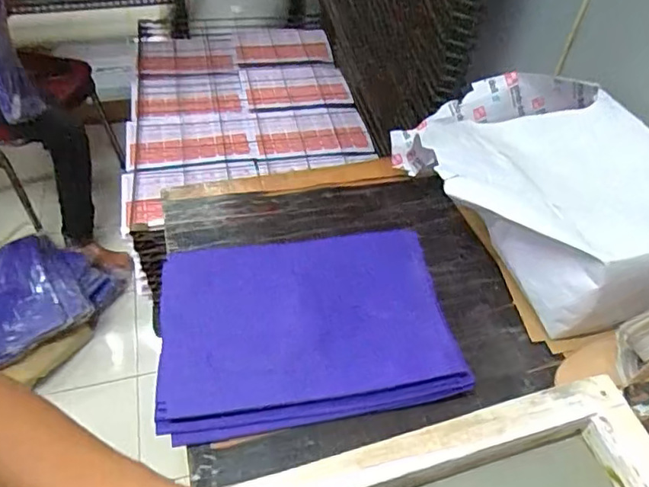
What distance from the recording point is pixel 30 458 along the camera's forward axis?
1.017 ft

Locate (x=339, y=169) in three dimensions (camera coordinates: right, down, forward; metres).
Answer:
(0.026, -0.127, 0.946)

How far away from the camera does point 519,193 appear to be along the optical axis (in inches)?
26.45

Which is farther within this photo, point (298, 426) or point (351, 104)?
point (351, 104)

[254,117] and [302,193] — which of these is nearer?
[302,193]

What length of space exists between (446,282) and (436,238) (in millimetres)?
86

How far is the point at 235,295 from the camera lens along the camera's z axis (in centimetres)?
73.1

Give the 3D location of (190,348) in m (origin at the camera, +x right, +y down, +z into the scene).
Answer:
(-0.161, 0.126, 0.676)

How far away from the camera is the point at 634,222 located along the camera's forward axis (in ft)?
2.142

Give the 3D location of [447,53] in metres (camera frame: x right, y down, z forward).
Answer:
(0.230, -0.354, 1.021)

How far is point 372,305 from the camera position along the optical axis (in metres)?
0.731

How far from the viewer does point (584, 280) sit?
0.636 metres

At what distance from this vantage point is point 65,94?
5.737 feet

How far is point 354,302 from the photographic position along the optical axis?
2.404 feet

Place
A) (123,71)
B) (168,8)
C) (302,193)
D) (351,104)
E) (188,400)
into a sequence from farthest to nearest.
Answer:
(123,71) > (168,8) > (351,104) > (302,193) > (188,400)

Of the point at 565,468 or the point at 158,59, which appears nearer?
the point at 565,468

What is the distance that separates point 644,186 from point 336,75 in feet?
4.179

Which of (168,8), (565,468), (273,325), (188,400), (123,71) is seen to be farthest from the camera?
(123,71)

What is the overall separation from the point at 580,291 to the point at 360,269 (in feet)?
0.926

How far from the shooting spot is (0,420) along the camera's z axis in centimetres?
32.7

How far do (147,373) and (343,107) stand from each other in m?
0.948

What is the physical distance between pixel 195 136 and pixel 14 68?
454 mm

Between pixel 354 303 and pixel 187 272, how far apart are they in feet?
0.749
